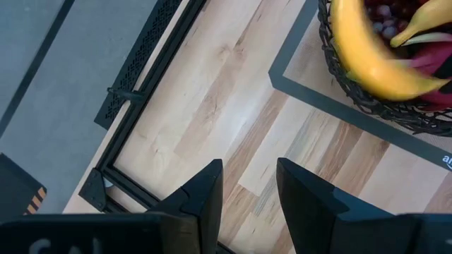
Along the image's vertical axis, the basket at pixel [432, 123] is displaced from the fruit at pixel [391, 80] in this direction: down.
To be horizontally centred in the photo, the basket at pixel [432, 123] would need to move left.
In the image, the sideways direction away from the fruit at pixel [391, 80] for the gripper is left.
